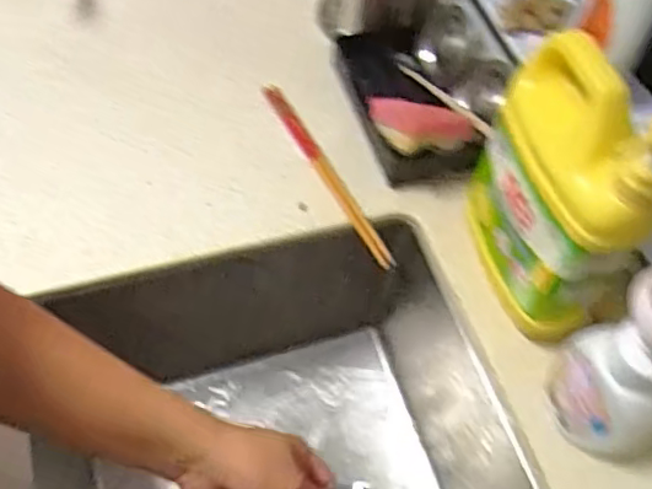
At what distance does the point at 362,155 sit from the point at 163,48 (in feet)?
0.875

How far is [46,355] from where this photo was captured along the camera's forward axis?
0.419 meters

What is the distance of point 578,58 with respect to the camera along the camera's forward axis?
1.505ft

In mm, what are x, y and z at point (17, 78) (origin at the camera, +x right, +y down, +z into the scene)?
(-317, -172, 728)

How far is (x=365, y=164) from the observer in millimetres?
664

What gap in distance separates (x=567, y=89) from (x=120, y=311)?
415mm

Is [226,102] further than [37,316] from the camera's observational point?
Yes

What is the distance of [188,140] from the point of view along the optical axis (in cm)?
69.9

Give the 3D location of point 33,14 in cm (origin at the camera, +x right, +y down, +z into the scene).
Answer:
(-31.7, -25.1, 76.4)

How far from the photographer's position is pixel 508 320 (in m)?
0.577

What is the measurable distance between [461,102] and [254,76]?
225mm

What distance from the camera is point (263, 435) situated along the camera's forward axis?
0.457 meters

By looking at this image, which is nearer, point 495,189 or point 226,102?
point 495,189

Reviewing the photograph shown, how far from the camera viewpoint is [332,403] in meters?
0.769

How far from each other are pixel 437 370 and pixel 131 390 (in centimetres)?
45.7

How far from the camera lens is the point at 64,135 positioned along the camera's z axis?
27.43 inches

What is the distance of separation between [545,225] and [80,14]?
0.574m

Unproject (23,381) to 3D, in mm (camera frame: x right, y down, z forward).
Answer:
(-176, 80, 418)

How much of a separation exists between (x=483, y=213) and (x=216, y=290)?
259 millimetres

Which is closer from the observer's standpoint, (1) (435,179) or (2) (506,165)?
(2) (506,165)

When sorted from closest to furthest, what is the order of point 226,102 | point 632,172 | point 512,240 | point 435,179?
point 632,172
point 512,240
point 435,179
point 226,102

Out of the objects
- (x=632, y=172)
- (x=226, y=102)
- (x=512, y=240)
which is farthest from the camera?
(x=226, y=102)

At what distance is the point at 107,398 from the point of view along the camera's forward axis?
425 millimetres
